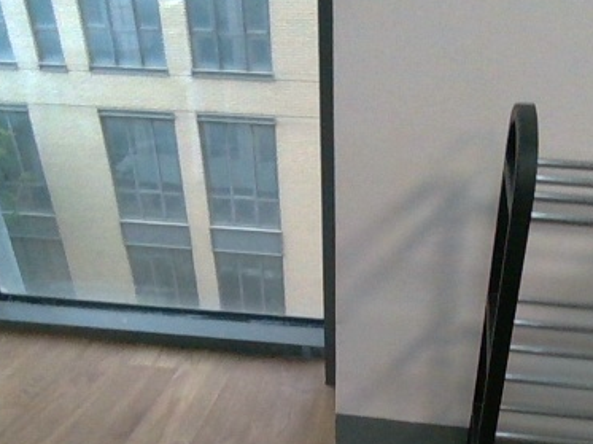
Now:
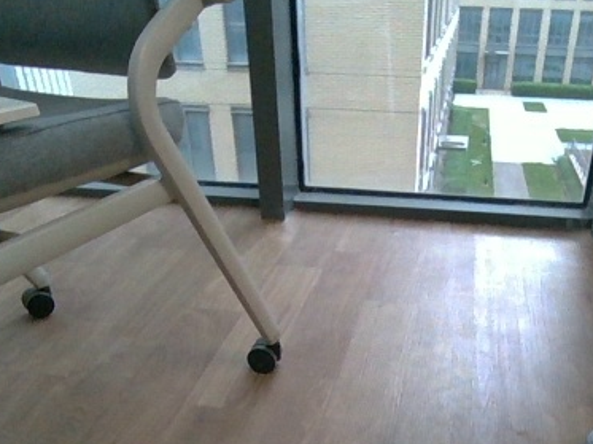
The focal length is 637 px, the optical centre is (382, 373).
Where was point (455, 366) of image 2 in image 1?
hidden
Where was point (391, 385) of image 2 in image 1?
hidden
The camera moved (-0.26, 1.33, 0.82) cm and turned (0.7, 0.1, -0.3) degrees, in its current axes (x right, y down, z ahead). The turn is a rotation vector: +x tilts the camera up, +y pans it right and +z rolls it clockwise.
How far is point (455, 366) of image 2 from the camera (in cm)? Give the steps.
In image 1: hidden, so can't triangulate
Depth by eye ≈ 106.1 cm
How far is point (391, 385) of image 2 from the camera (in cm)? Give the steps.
In image 1: hidden, so can't triangulate
Depth by eye ≈ 101.3 cm
